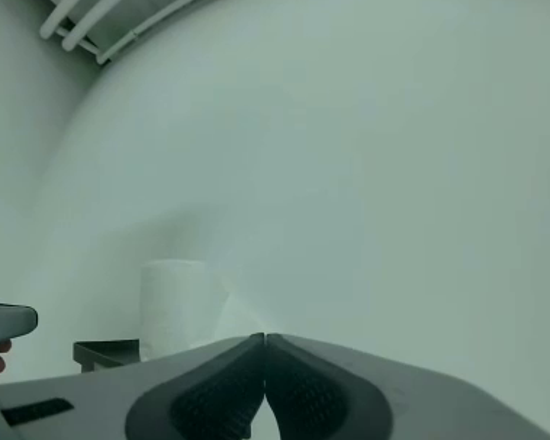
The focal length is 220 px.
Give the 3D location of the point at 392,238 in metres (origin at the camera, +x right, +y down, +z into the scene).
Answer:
(0.117, 0.019, 0.205)

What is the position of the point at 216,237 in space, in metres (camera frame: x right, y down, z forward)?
(-0.075, 0.023, 0.276)

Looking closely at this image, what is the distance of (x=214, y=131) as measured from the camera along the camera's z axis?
1.183 ft

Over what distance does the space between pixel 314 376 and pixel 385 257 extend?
0.535 feet

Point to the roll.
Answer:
(176, 305)

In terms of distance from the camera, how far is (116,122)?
0.579 meters

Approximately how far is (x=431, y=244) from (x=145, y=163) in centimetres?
49.5

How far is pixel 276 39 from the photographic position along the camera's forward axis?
0.432 metres

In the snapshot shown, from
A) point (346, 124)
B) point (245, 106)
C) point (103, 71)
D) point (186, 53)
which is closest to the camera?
point (346, 124)

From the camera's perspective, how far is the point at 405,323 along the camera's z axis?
6.86 inches

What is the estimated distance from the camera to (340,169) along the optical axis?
0.252 meters

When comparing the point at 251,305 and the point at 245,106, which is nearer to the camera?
the point at 251,305

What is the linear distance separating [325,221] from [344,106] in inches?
6.85

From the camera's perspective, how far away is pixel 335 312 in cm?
19.9

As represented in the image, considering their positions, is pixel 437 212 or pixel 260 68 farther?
pixel 260 68

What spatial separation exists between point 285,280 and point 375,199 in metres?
0.130

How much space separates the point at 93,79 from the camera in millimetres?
1196

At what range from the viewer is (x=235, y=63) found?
44.2cm
